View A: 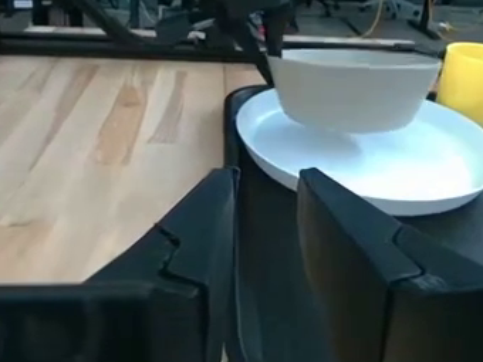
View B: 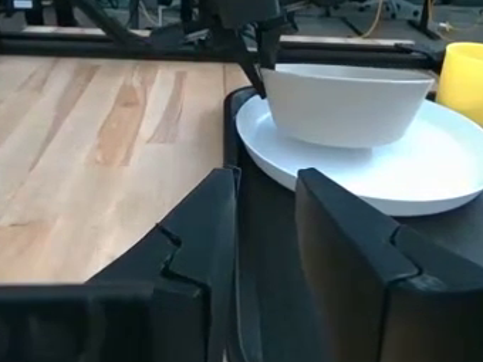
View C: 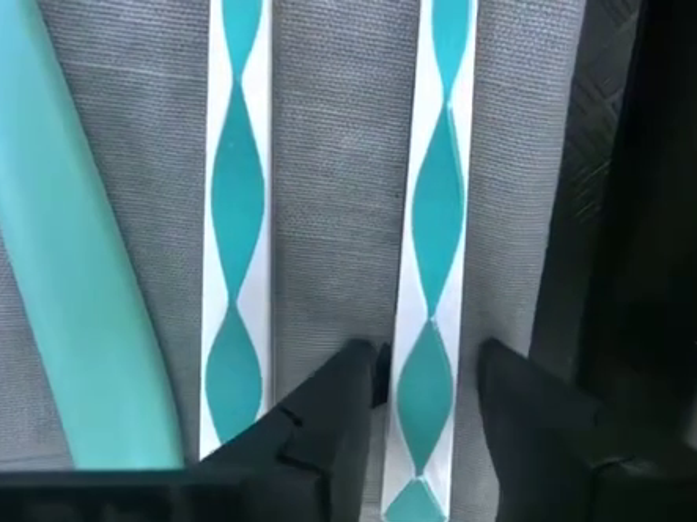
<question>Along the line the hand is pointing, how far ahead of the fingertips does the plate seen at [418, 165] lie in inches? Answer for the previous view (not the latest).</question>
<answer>12.0</answer>
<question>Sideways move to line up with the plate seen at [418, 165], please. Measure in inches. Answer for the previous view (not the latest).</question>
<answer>right: 6.6</answer>
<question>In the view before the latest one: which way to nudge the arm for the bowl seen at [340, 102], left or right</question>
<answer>right</answer>
